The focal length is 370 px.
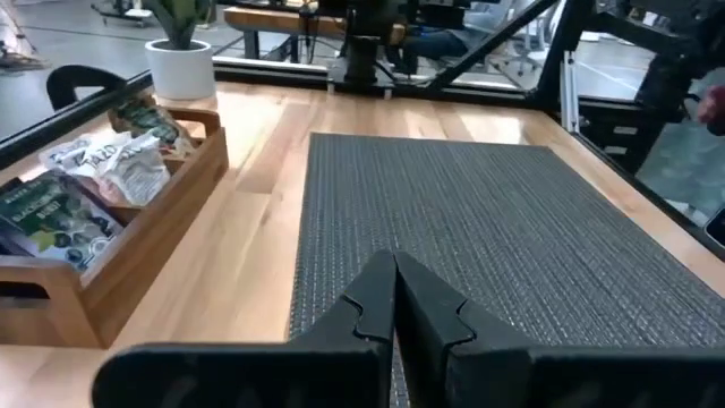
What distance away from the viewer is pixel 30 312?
0.676 feet

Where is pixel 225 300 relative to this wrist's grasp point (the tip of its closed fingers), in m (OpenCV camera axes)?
(-0.108, 0.047, 0.147)

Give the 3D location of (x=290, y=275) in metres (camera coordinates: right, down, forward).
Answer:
(-0.058, 0.053, 0.282)

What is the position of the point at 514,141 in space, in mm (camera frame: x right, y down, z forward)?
(224, -99, 548)

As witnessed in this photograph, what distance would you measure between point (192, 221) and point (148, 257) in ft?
0.194

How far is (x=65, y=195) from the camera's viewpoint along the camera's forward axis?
24.3 centimetres

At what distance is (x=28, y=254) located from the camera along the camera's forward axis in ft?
0.690

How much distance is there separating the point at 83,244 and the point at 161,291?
0.057m

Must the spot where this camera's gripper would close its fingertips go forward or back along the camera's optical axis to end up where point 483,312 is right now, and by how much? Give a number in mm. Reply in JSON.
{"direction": "back", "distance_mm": 41}

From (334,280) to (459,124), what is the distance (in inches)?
15.79

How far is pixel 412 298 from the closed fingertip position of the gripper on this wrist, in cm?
3.1

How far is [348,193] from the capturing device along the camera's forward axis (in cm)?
39.1

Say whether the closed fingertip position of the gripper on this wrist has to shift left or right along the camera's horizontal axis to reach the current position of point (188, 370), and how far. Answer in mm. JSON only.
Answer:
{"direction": "left", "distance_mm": 27}

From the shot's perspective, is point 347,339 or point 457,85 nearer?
point 347,339

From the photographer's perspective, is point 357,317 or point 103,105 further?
point 103,105

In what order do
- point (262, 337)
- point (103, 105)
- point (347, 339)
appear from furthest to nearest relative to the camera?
point (103, 105)
point (262, 337)
point (347, 339)

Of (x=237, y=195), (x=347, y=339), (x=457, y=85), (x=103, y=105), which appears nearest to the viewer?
(x=347, y=339)

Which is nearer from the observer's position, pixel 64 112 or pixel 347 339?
pixel 347 339

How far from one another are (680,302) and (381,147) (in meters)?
0.342

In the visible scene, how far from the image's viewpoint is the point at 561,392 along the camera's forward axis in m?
0.035

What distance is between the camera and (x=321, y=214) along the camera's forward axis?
355 millimetres

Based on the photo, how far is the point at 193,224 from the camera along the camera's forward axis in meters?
0.323

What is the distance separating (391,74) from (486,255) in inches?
18.95

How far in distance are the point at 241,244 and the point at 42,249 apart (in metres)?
0.128

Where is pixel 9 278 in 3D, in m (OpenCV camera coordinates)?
(-0.193, 0.039, 0.197)

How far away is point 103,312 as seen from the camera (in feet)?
0.725

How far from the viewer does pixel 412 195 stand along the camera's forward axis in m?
0.398
